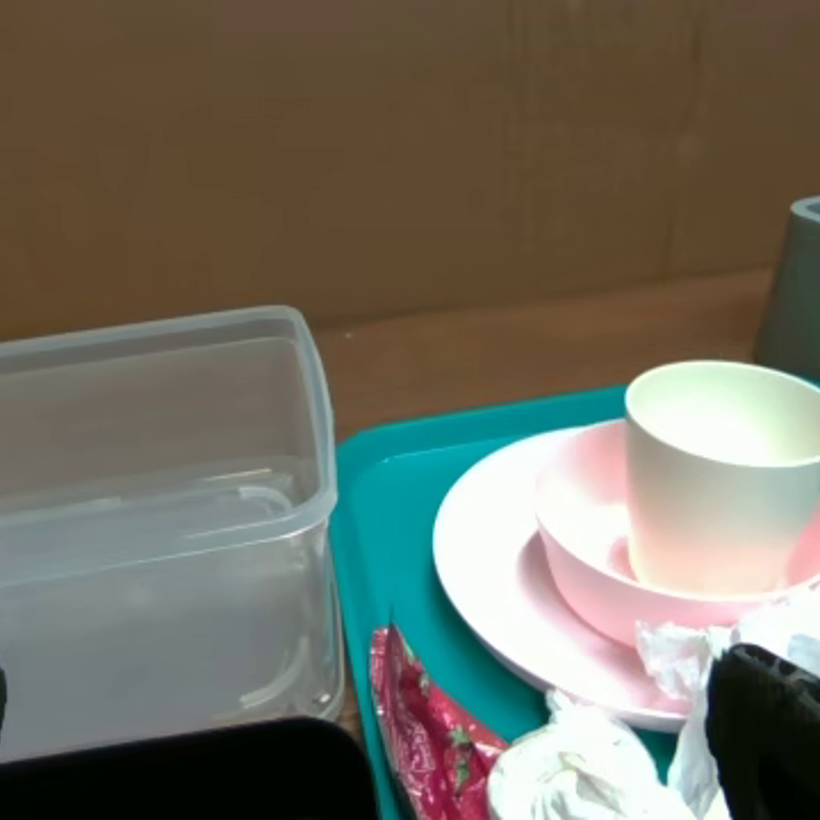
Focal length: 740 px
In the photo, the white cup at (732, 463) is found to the right of the gripper.
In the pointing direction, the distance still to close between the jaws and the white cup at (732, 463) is 145 millimeters.
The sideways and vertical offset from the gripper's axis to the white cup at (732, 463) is 126 millimeters to the right and 53 millimeters down.
